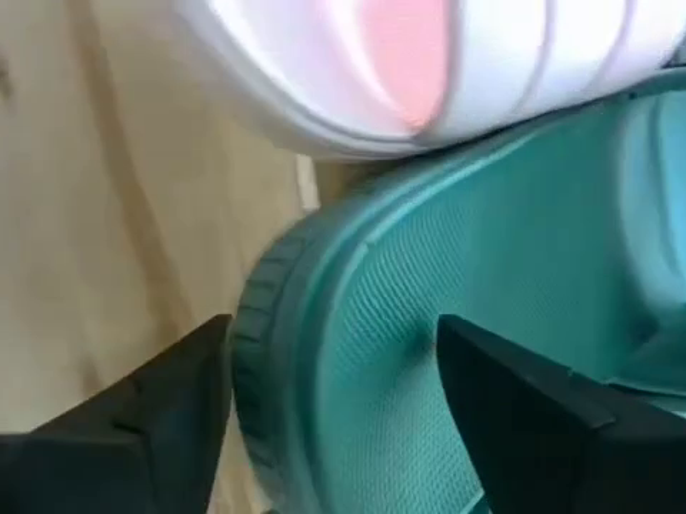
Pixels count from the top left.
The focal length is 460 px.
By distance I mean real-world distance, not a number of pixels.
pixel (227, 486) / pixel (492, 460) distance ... 22 centimeters
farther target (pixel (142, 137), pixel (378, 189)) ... Pixel (142, 137)
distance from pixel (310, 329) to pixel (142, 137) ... 20 centimeters
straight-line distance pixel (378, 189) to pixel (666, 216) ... 15 centimeters
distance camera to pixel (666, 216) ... 20 centimeters
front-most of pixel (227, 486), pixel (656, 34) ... Pixel (656, 34)
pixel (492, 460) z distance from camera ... 9 centimeters
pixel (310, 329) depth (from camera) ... 8 centimeters
